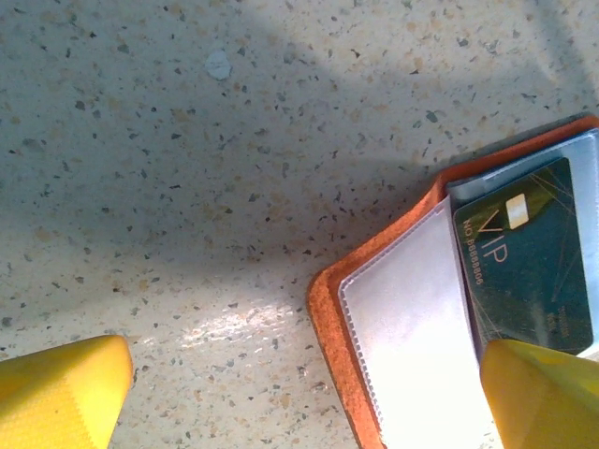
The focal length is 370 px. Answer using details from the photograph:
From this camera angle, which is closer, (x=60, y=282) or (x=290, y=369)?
(x=60, y=282)

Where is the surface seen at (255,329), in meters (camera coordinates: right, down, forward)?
(-0.015, 0.037, 0.128)

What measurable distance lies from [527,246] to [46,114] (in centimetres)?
16.4

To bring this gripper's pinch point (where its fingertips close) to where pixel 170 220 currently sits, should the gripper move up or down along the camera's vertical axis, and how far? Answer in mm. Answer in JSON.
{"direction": "up", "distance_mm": 35}

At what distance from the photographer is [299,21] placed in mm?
109

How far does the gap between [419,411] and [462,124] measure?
113 millimetres

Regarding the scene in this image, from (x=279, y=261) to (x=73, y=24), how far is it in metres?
0.090

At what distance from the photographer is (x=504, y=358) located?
0.084m

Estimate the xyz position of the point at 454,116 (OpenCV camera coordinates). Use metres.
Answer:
(0.055, -0.038, 0.128)

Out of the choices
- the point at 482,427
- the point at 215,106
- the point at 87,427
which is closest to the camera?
the point at 87,427

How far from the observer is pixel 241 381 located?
0.132 m

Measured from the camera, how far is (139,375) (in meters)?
0.123

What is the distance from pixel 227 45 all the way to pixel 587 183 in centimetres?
14.2

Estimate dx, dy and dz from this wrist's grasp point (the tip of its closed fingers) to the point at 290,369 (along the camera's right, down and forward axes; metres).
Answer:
(-0.005, 0.020, 0.042)

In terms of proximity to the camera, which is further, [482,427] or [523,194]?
[482,427]

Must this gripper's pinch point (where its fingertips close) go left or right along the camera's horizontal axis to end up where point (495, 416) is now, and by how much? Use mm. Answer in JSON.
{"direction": "right", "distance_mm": 47}

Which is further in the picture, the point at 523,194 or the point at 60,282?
the point at 523,194

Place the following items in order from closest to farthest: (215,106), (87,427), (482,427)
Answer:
(87,427) < (215,106) < (482,427)

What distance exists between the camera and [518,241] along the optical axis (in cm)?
13.4

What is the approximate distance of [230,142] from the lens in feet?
0.369

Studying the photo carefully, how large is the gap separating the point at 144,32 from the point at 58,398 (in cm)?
9.2

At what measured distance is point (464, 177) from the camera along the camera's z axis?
13.1 cm

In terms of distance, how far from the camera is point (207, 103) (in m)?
0.109

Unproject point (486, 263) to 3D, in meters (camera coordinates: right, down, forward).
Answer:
(0.068, 0.014, 0.132)

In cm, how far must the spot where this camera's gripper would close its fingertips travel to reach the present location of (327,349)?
4.1

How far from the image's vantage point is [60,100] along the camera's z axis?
10.0 centimetres

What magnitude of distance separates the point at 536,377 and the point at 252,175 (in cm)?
9.0
